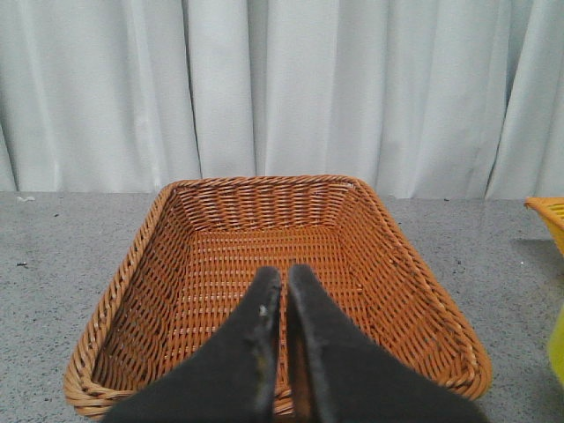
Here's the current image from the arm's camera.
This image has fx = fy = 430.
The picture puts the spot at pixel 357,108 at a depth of 61.2 cm.
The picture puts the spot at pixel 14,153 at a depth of 64.5 cm.
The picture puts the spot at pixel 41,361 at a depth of 33.6 cm.
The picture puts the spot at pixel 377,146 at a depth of 63.7 cm.
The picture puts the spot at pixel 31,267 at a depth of 46.0 cm.
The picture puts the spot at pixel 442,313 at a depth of 29.3 cm.
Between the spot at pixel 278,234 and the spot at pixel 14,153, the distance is 42.6 cm.
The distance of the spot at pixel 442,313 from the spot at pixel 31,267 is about 40.7 cm.
